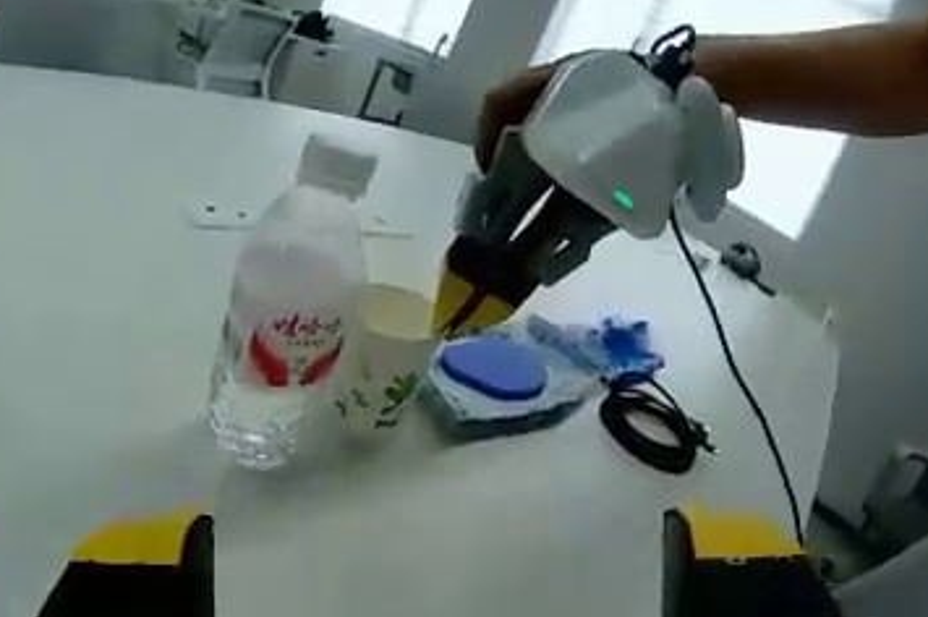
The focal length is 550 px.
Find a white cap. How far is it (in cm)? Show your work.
Location: (333, 166)
Endpoints: (301, 155), (370, 178)
Apparent size = sqrt((370 - 301)^2 + (178 - 155)^2) = 73 px
Physical size ≈ 3.1 cm
Distance = focal length * physical size / apparent size = 550 * 3.1 / 73 = 23.4 cm
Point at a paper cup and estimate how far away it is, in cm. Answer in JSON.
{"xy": [385, 362], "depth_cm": 30.1}
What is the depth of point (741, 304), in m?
1.210
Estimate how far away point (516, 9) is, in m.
3.038
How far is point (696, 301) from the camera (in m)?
1.028
